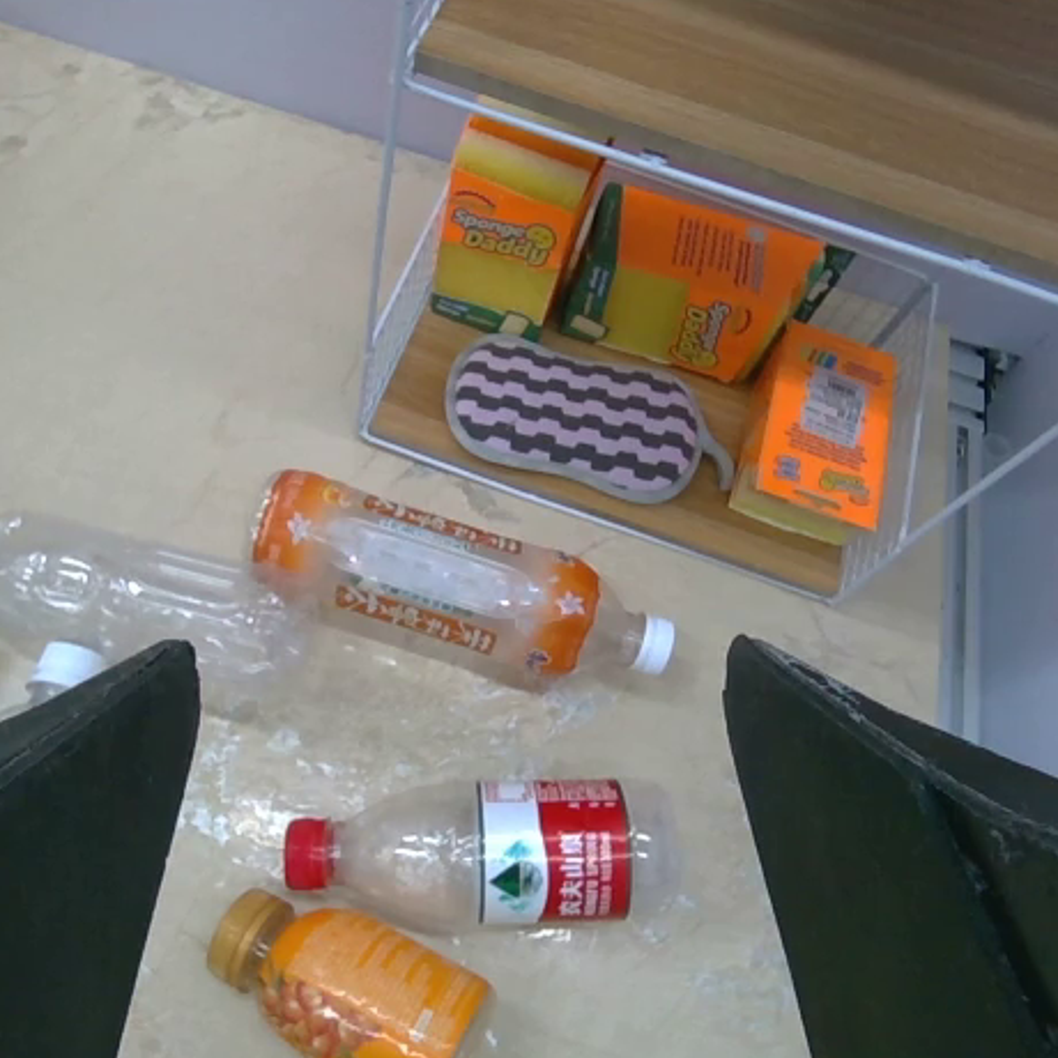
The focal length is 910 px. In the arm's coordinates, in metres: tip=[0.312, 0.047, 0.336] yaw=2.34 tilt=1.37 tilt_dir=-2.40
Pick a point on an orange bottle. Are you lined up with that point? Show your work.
Orange bottle: pixel (514, 610)
Going straight down, the gripper lands at: (375, 899)
Error right in the picture ≈ 0.060 m
Error up in the picture ≈ 0.130 m
Picture right, in the arm's axes = (cos(yaw), sin(yaw)) = (cos(2.34), sin(2.34)) = (-0.696, 0.718)
Picture up, in the arm's axes = (-sin(yaw), cos(yaw)) = (-0.718, -0.696)
Move = error right × picture right + error up × picture up = 0.060 × (-0.696, 0.718) + 0.130 × (-0.718, -0.696) = (-0.135, -0.047) m
New position = tip + move = (0.312, 0.047) + (-0.135, -0.047) = (0.177, 0.000) m
Length of the move = √((-0.135)² + (-0.047)²) = 0.143 m
Lined up (within 0.02 m)? 0.143 ≥ 0.02, so no
